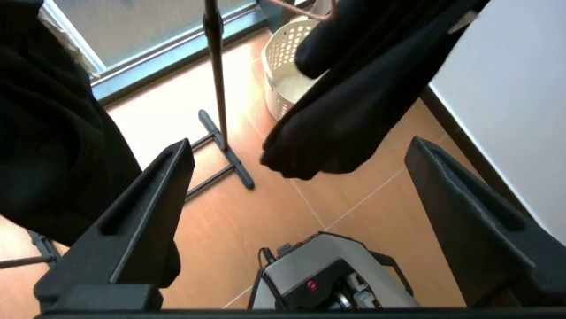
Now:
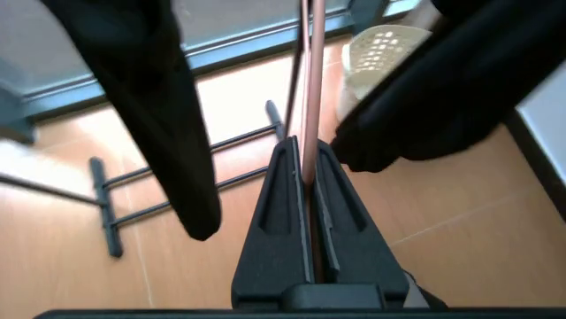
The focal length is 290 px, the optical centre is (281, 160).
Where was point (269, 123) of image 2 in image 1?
[207, 132]
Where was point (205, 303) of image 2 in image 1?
out of view
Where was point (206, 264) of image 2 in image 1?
[177, 283]
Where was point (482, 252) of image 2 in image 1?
[415, 203]
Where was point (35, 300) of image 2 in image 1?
out of view
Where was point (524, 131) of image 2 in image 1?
[430, 92]
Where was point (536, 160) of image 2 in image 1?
[442, 115]
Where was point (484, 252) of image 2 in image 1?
[416, 203]
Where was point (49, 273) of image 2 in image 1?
out of view
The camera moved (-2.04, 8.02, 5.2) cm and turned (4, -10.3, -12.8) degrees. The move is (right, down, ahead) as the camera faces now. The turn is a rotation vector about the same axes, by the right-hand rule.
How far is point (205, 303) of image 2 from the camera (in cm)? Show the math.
Match in image 1: out of view, so can't triangulate
Depth by eye ≈ 104.5 cm
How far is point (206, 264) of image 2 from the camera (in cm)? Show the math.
Match in image 1: (177, 283)
Lens distortion: small
With the camera's turn undone = (177, 283) rotated by (-4, 10.3, 12.8) degrees = (205, 280)
Parallax in y = 280 - 264 = 16 px
Pixels from centre = 280 - 160 = 120 px
Depth = (focal length × move down - pixels from centre × move ahead) / parallax = (290 × 8.02 - 120 × 5.2) / 16 = (2325.8 - 624) / 16 = 1701.8 / 16 = 106.4 cm
